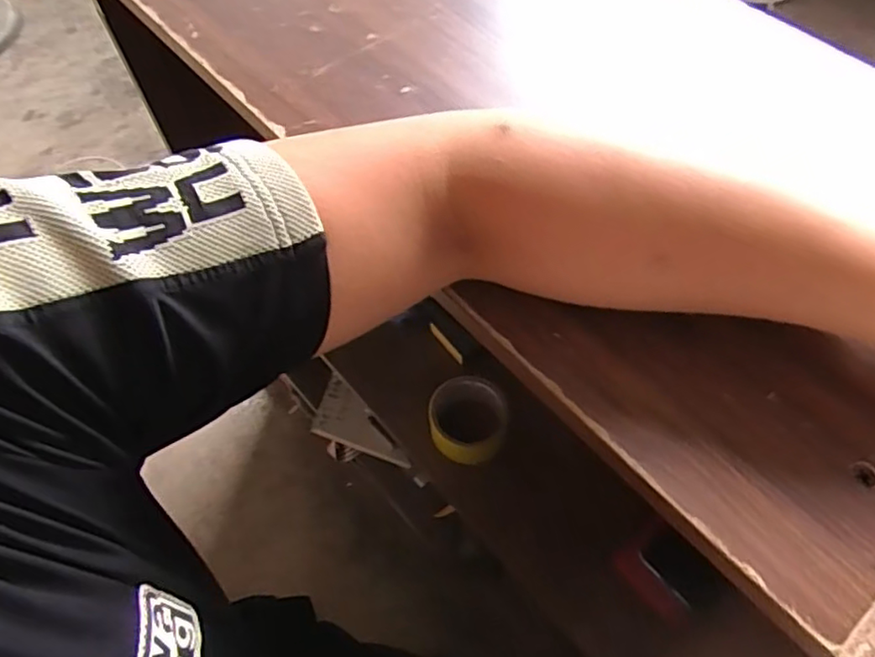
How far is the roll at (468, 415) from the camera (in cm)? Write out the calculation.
Opposite edges: (468, 375), (468, 465)
Actual span ~ 10.6 cm
Apparent span = 465 - 375 = 90 px
Focal length ~ 640 px
Depth = focal length * actual span / apparent span = 640 * 10.6 / 90 = 75.4 cm
